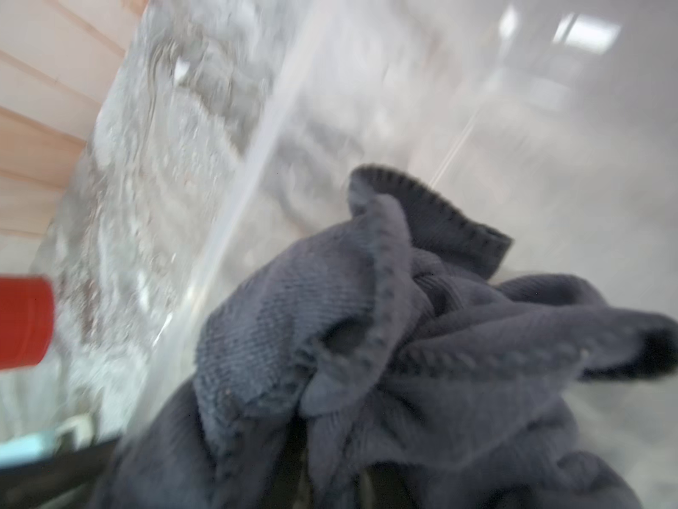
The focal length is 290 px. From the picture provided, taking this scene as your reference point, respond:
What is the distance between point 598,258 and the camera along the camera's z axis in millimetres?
116

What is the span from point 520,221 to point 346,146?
0.100 m

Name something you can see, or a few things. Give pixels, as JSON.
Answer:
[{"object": "crumpled slate-blue cloth", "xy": [342, 335]}]

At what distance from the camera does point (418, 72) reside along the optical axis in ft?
0.515

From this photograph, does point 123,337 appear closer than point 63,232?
Yes

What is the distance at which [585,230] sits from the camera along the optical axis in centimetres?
11.9

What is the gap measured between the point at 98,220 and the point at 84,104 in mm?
168

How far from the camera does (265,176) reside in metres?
0.196

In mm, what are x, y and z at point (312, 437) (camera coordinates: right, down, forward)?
(-6, 38, 64)

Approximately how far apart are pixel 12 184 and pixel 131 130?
0.204 metres

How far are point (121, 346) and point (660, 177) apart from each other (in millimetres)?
353

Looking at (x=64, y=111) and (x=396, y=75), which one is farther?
(x=64, y=111)

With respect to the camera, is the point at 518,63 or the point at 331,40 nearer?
the point at 518,63

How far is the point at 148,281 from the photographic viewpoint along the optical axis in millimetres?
237

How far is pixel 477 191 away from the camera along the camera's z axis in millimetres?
138

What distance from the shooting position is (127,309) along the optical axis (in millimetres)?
245

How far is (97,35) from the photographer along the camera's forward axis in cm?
31.7

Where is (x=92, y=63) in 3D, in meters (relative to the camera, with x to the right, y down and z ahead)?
(-0.289, -0.208, 0.327)
